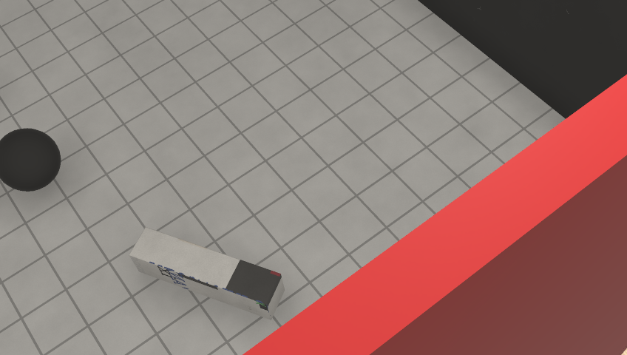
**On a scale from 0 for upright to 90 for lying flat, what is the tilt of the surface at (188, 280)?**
Roughly 0 deg.

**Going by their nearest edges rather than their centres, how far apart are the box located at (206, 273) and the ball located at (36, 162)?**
Roughly 11.4 centimeters.

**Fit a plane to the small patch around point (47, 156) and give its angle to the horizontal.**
Roughly 64 deg.

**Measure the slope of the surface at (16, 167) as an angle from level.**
Roughly 49 deg.

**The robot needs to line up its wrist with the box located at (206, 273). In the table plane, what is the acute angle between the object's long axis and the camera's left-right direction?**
Roughly 22 deg.

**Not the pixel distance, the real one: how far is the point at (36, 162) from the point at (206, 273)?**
Roughly 19.1 centimeters.

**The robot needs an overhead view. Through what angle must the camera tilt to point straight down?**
Roughly 33 deg.

